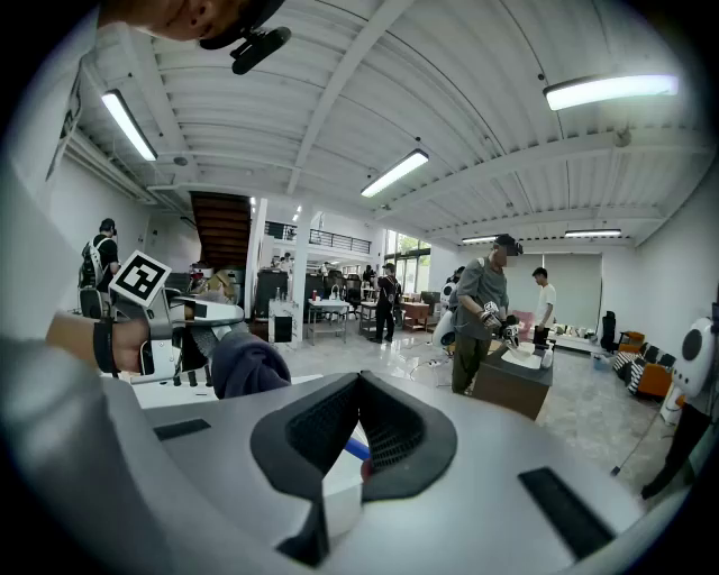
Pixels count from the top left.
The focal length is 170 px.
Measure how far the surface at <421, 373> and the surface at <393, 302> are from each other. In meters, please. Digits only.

1.52

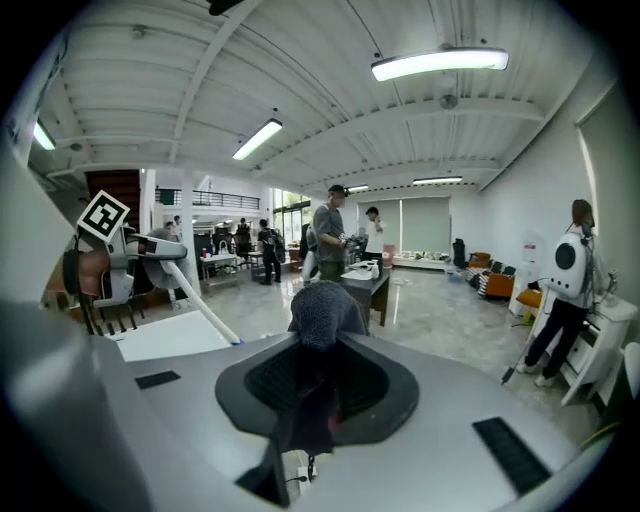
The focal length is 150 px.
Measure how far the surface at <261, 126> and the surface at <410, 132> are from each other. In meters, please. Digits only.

2.28

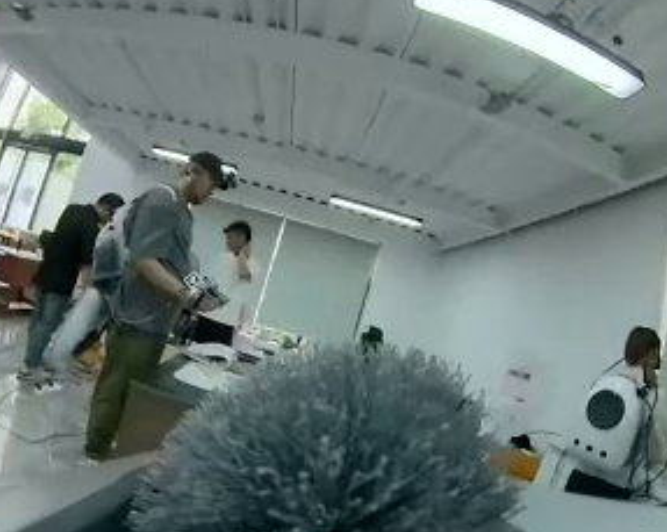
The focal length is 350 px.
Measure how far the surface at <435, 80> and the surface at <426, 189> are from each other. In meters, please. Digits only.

2.06

